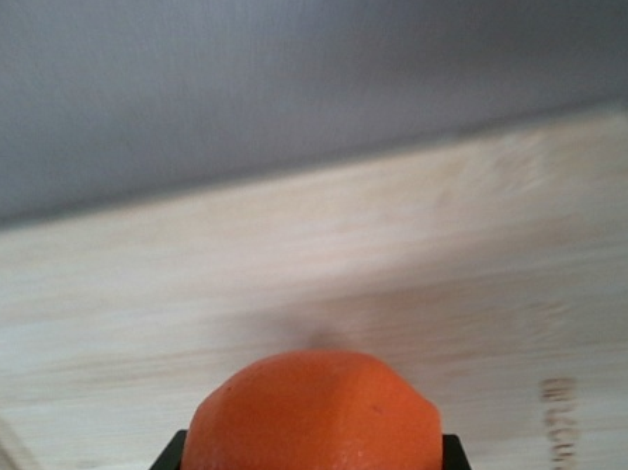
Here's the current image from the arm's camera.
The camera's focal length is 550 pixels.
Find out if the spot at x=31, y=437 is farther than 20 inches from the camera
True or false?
False
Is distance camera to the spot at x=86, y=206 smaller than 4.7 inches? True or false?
False
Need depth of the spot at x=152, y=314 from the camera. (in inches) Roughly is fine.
8 inches
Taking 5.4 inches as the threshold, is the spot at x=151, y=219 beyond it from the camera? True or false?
True
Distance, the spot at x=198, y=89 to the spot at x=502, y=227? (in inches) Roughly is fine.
4 inches
